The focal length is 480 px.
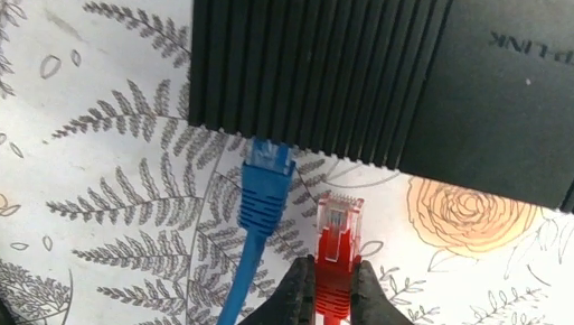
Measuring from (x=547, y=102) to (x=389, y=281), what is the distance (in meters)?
0.083

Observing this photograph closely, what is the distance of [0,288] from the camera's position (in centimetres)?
19.7

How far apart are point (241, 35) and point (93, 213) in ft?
0.319

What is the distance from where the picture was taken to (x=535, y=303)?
5.86 inches

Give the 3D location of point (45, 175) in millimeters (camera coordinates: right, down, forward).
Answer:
(-78, 5, 167)

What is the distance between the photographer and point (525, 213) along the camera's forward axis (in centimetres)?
13.6

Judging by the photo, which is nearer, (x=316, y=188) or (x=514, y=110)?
(x=514, y=110)

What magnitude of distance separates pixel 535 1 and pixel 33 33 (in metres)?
0.129

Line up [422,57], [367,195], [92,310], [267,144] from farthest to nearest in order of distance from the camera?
[92,310] > [367,195] > [267,144] > [422,57]

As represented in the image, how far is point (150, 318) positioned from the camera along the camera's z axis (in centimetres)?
18.9

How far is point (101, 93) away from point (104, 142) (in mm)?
16

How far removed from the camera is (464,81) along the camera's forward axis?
0.097m

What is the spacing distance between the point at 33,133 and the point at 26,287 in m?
0.070

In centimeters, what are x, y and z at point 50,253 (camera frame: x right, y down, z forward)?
(-8.6, 3.4, 18.3)

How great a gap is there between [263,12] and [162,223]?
90 millimetres

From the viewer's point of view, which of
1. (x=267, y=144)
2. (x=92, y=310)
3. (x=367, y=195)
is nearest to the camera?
(x=267, y=144)

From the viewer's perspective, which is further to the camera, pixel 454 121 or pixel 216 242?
pixel 216 242

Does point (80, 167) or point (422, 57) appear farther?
point (80, 167)

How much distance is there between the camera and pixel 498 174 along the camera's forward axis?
0.104 metres

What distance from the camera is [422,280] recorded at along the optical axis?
0.505 ft

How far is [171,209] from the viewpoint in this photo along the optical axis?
0.532 ft

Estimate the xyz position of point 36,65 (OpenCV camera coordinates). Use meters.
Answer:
(-0.071, -0.027, 0.149)

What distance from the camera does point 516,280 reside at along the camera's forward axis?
14.6cm
